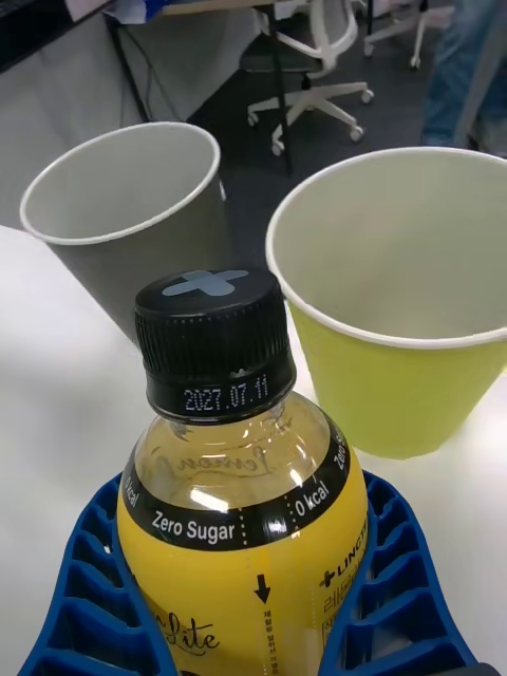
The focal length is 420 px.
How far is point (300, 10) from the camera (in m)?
2.04
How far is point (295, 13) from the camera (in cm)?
205.4
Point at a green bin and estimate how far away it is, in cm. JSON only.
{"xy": [401, 348], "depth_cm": 23.8}
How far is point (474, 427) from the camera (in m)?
0.42
